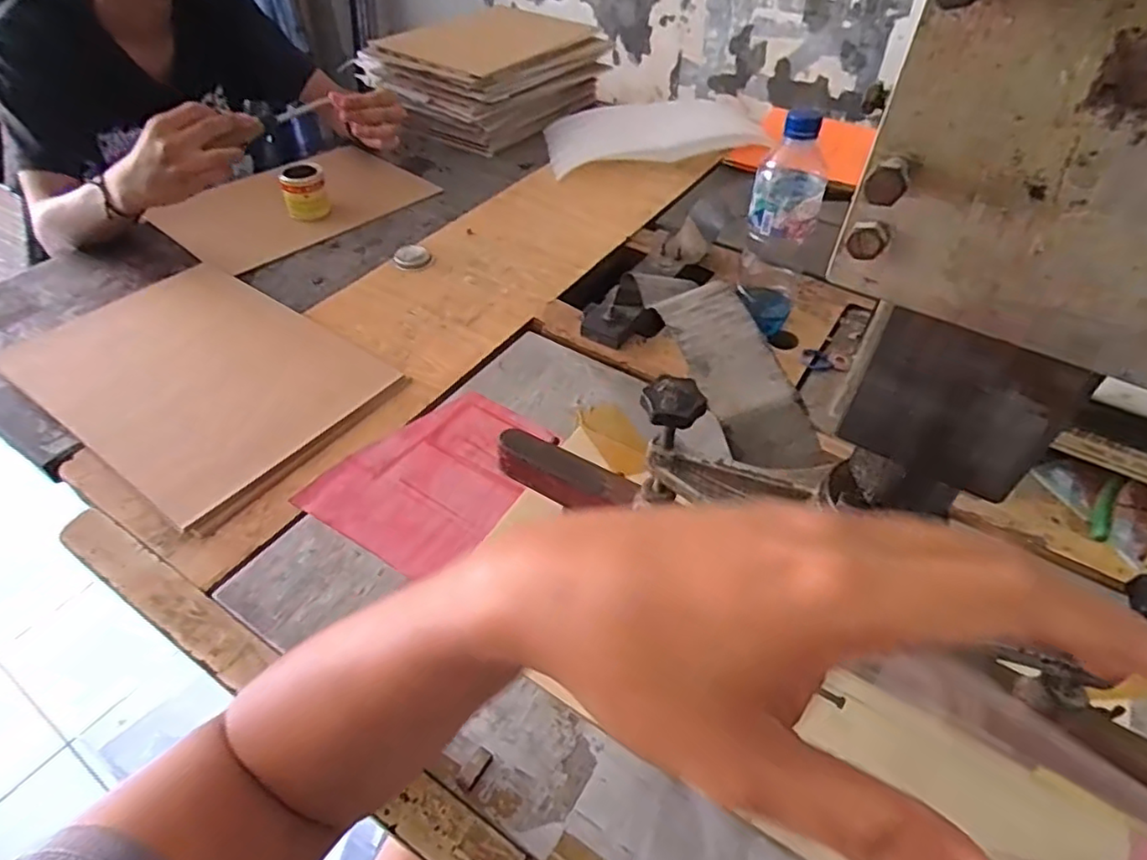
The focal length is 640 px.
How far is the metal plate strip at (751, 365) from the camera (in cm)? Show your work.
Edges: (693, 288), (789, 469)
Real size ≈ 14.7 cm
Size in the image = √((789 - 693)² + (469 - 288)²) = 205 px
Distance from the camera = focal length · real size / size in the image = 640 · 14.7 / 205 = 45.9 cm
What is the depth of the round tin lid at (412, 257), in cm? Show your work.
Edges: (392, 259), (432, 257)
Real size ≈ 4.9 cm
Size in the image = √((432 - 392)² + (259 - 257)²) = 40 px
Distance from the camera = focal length · real size / size in the image = 640 · 4.9 / 40 = 78.4 cm
